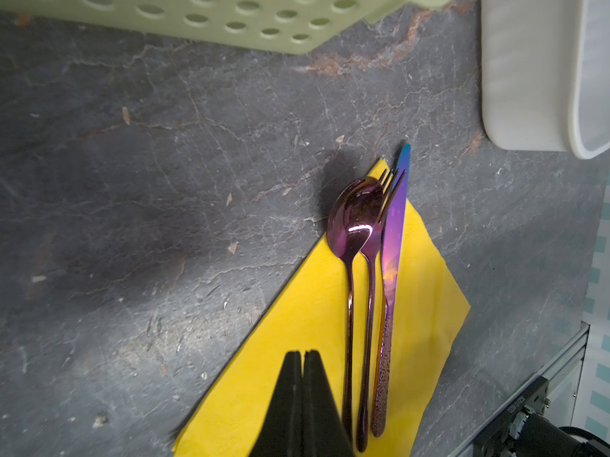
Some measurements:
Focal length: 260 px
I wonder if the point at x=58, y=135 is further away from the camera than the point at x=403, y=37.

No.

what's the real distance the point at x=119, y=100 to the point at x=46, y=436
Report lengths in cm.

Just about 13.8 centimeters.

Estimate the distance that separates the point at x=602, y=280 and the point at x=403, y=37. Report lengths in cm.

approx 64.9 centimeters

